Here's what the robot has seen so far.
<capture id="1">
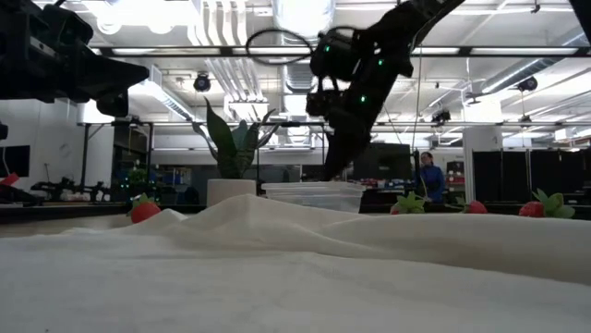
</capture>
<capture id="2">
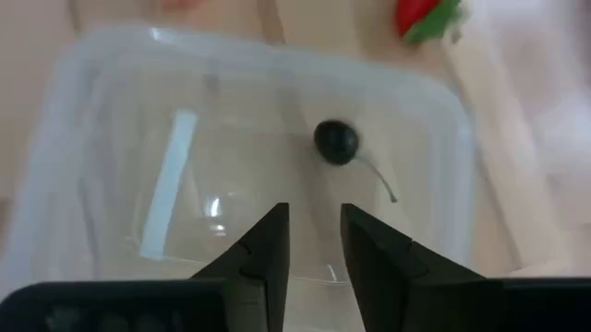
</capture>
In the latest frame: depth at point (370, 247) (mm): 80
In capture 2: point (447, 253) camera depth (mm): 174
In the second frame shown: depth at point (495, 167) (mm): 183
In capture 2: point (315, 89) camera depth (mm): 180
